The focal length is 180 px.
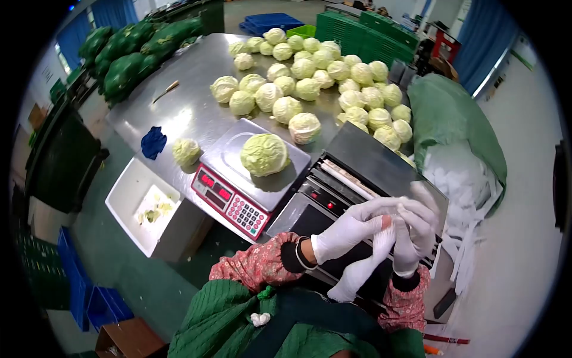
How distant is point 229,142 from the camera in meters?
0.572

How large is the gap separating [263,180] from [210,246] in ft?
3.350

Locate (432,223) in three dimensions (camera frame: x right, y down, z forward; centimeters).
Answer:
(19.5, 4.9, 18.8)

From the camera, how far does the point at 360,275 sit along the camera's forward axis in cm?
25.0

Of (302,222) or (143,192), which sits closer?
(302,222)

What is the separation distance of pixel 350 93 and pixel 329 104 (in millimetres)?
180

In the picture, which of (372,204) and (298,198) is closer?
(372,204)

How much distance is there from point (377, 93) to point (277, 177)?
0.658 m

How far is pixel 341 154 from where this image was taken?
0.497 meters

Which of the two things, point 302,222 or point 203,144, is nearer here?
point 302,222

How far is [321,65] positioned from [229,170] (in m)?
0.687

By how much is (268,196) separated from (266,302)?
11.58 inches

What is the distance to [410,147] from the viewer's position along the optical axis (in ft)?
2.480

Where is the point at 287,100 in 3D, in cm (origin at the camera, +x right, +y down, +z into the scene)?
(-0.7, -33.8, 66.0)

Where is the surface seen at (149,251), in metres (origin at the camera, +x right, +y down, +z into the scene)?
(-0.674, 0.312, 0.642)

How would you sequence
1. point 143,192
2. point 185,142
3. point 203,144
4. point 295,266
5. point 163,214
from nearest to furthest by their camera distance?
point 295,266 < point 185,142 < point 203,144 < point 163,214 < point 143,192

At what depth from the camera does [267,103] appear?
2.289 ft

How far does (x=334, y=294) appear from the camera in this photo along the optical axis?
329mm

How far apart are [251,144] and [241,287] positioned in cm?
32.5

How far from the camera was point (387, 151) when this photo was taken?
534mm

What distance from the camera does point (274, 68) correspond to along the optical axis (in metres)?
0.772

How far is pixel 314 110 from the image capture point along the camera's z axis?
2.796 ft

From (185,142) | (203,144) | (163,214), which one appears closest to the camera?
(185,142)
